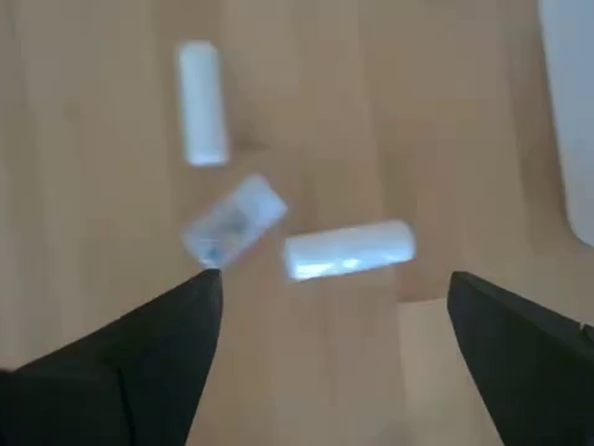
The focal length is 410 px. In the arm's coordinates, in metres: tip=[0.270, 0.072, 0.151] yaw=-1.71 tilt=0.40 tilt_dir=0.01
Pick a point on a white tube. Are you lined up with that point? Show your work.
White tube: pixel (349, 248)
Going straight down, the gripper lands at: (329, 263)
Offset right in the image: about 0.012 m
Offset up in the image: about 0.010 m
Image right, in the arm's axes = (cos(yaw), sin(yaw)) = (cos(-1.71), sin(-1.71)) = (-0.139, -0.990)
Image up, in the arm's axes = (-sin(yaw), cos(yaw)) = (0.990, -0.139)
Move = offset right * image right + offset up * image up = 0.012 * (-0.139, -0.990) + 0.010 * (0.990, -0.139) = (0.008, -0.013) m
Goal = tip + move = (0.270, 0.072) + (0.008, -0.013) = (0.278, 0.059) m
Length of the move = sqrt(0.008^2 + (-0.013)^2) = 0.015 m
Lined up (within 0.02 m)? 0.015 < 0.02, so yes
